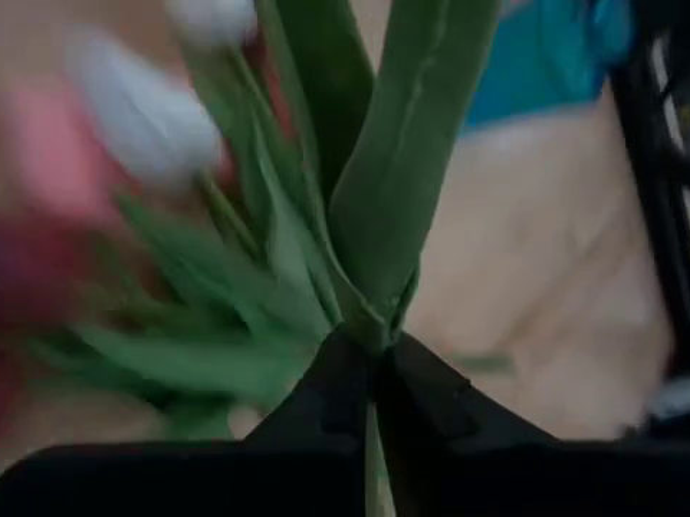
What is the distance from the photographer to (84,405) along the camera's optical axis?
0.165 meters

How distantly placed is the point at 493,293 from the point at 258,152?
0.207 m

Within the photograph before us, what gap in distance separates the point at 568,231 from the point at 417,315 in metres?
0.214

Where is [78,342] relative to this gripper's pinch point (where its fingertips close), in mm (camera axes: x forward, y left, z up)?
(55, 104, -11)

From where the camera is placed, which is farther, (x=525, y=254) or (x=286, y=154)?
(x=525, y=254)

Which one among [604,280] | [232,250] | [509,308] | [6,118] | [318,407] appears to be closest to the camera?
[318,407]

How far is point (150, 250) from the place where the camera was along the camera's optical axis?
0.607ft

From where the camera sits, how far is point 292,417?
0.203 feet

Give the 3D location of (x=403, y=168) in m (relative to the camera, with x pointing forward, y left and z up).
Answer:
(0.086, -0.011, 0.017)

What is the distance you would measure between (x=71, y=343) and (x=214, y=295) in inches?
2.27

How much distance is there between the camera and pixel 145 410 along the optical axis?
0.178m

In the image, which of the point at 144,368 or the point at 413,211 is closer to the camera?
the point at 413,211

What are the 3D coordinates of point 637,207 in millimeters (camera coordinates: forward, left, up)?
(528, -327, 57)

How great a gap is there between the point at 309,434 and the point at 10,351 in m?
0.145

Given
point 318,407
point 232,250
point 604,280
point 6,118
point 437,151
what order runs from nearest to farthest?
point 318,407 → point 437,151 → point 6,118 → point 232,250 → point 604,280

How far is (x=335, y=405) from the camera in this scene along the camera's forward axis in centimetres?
6.5

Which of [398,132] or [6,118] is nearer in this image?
[398,132]

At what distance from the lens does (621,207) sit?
0.501 m

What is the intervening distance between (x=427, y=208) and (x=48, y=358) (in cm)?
14.6

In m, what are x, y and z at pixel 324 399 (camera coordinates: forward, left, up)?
(0.067, 0.003, -0.020)

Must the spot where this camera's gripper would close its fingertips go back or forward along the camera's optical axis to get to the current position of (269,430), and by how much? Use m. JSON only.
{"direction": "back", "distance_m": 0.051}

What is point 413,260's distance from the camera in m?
0.095

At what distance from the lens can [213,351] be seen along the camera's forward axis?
19.6 cm

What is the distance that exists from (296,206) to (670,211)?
18.82 inches

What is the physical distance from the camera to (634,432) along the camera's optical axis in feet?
1.526

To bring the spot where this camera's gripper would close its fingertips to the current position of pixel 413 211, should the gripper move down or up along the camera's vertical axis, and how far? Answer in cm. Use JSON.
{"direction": "up", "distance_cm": 2.9}

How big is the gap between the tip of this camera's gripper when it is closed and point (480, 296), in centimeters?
23.6
